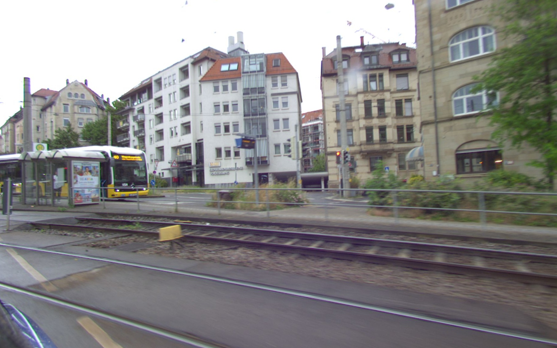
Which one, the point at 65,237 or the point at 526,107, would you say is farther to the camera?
the point at 526,107

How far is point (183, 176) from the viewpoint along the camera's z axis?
51.7 metres

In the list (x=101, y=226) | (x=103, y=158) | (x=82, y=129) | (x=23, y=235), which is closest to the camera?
(x=23, y=235)

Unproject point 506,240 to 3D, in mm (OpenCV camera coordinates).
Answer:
(4948, 1392, 6736)

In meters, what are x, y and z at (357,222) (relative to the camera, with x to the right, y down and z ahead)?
(2.37, 1.41, 9.27)

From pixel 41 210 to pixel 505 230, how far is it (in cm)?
1801

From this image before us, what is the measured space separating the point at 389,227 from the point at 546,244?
324 cm

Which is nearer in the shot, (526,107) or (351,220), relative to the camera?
(351,220)

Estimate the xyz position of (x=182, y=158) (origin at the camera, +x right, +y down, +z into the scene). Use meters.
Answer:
(-14.50, -2.31, 47.06)

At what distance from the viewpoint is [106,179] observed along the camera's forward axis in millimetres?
17681

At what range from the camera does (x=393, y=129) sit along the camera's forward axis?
38.9 meters

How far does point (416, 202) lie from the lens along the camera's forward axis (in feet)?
34.2

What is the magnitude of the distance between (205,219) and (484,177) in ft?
43.2

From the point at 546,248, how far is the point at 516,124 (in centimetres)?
968

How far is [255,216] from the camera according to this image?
1096 cm

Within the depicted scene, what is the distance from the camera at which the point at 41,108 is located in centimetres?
7439

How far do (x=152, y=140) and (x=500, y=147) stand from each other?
52467mm

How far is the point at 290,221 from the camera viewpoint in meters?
9.79

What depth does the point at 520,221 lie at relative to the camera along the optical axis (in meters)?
8.84

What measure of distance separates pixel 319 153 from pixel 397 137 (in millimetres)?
37729

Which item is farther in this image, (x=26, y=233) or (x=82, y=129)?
(x=82, y=129)

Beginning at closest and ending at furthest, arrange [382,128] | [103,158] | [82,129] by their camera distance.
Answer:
[103,158], [382,128], [82,129]

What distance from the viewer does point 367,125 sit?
126ft
